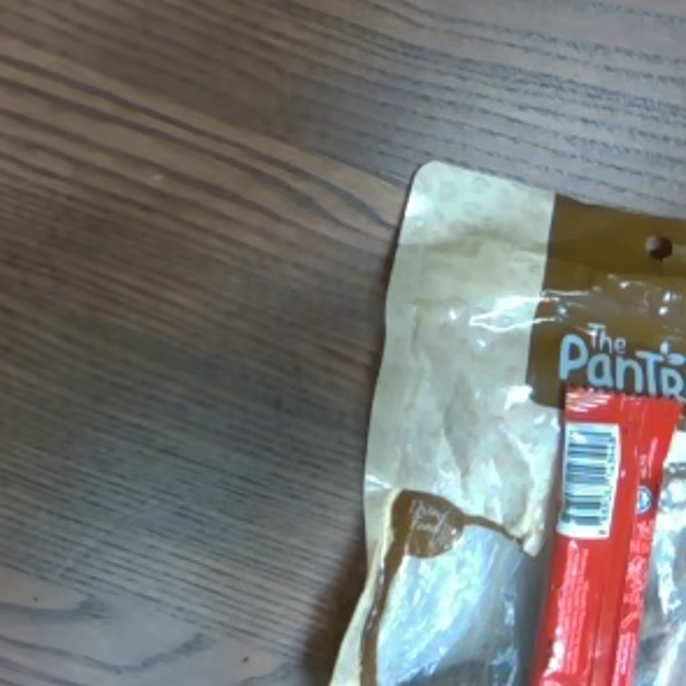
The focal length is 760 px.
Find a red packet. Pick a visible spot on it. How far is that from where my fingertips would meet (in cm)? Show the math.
Where the fingertips would meet: pixel (359, 536), depth ≈ 9.5 cm
Red packet: pixel (615, 426), depth ≈ 21.3 cm
Ahead = object depth - fingertip depth = 21.3 - 9.5 = 11.8 cm
Right of the fingertips ≈ 7.1 cm
Down from the fingertips ≈ 1.1 cm
Total distance = √(ahead² + right² + down²) = √(11.8² + 7.1² + 1.1²) = 13.8 cm
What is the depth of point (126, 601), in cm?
24.9
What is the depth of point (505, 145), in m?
0.23
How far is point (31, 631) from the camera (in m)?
0.25
